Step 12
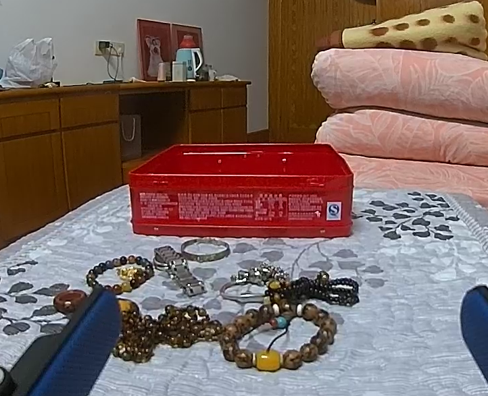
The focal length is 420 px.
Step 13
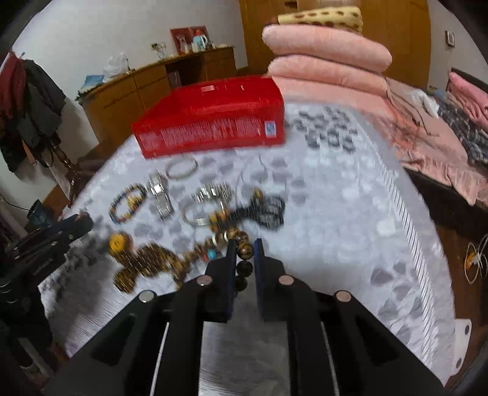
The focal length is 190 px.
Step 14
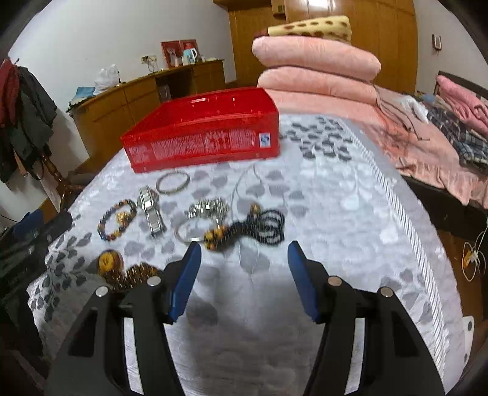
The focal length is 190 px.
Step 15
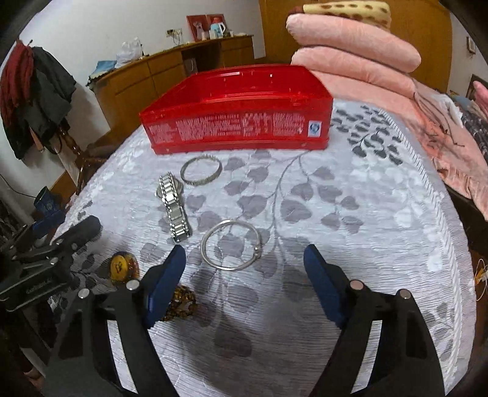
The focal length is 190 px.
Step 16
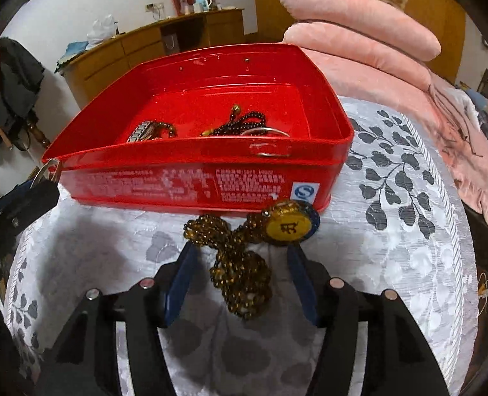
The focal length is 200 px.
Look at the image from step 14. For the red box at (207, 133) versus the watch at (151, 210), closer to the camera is the watch.
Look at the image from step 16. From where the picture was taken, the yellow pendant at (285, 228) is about 11.3 cm away.
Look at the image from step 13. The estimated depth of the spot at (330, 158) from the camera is 24.0 cm.
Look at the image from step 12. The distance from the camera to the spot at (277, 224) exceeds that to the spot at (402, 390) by 23.6 cm.
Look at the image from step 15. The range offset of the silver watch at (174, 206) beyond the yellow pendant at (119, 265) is 4.3 cm.
